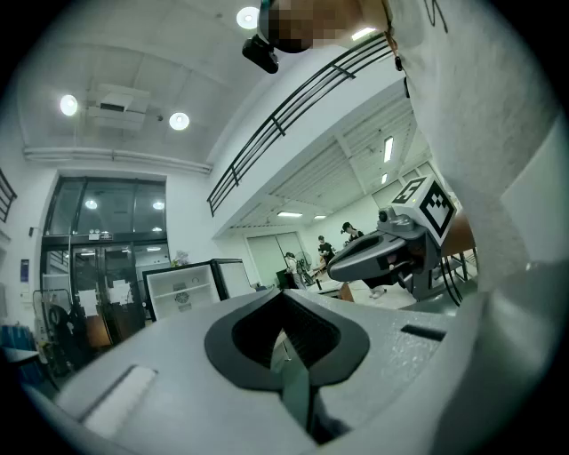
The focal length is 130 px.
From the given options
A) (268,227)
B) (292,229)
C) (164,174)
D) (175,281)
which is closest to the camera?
(175,281)

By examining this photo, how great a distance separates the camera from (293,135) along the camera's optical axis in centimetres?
200.3

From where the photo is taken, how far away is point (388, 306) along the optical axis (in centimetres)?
159.0

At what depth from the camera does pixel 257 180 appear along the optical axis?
253.0cm

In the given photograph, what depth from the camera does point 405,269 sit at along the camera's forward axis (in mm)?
142

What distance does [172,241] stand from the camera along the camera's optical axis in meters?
2.892

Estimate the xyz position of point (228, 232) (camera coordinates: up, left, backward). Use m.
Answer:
(-0.212, 1.788, -4.151)

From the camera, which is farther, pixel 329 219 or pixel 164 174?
pixel 329 219

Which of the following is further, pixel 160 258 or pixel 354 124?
pixel 160 258

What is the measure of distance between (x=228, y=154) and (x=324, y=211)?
4.345 m

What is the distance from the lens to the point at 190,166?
3.814 m

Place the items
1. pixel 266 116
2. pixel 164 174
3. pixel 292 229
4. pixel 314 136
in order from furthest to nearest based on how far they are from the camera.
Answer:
pixel 292 229
pixel 164 174
pixel 266 116
pixel 314 136

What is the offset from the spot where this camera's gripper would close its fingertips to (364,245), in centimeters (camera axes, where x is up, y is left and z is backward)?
(2.2, -12.0, -8.2)

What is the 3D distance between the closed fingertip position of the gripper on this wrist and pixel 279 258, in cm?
554.4

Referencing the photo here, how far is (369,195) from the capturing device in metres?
5.586

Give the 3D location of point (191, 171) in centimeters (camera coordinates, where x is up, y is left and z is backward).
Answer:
(189.7, 321.7, -398.6)

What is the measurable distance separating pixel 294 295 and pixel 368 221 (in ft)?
21.854

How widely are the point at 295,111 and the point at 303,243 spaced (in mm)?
5793

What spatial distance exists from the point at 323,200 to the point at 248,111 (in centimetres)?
369.9

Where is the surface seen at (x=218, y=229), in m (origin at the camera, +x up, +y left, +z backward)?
(-0.107, 1.799, -3.494)

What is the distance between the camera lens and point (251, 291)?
1048mm

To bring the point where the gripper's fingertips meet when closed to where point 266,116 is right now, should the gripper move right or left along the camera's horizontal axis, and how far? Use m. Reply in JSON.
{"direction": "left", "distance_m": 0.393}

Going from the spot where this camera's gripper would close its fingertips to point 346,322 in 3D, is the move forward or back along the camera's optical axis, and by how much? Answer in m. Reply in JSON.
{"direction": "back", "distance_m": 0.057}

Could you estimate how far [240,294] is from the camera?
876 mm

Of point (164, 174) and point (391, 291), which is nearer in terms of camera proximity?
point (391, 291)

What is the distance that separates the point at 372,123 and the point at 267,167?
84.77 inches

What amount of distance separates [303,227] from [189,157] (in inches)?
231.26
